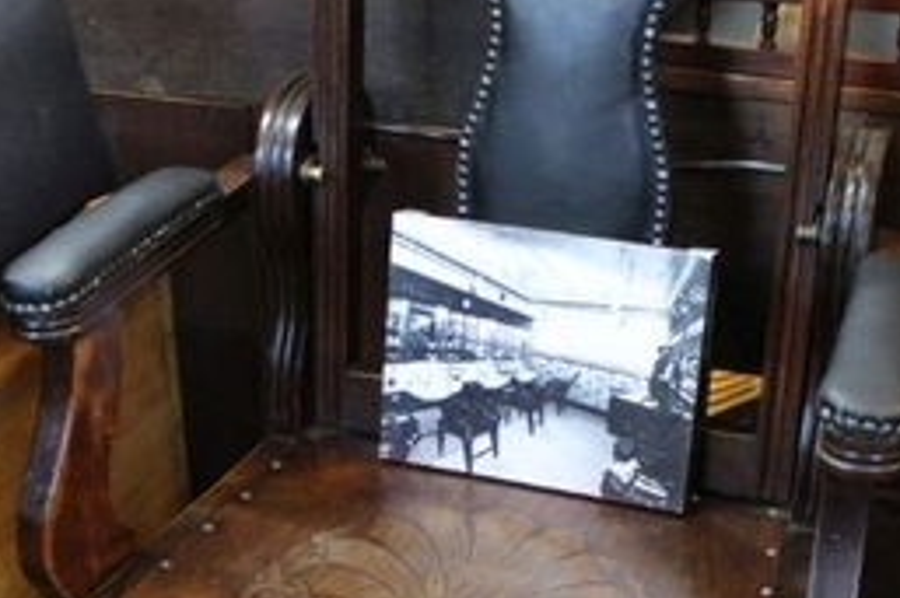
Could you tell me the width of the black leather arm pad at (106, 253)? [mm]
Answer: 69 millimeters
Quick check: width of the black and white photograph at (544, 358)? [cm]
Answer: 27.3 centimeters
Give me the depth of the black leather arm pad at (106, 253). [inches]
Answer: 73.6 inches
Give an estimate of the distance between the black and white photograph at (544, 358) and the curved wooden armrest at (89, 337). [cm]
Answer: 39.9 centimeters
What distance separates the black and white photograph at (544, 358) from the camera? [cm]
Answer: 206.2 centimeters
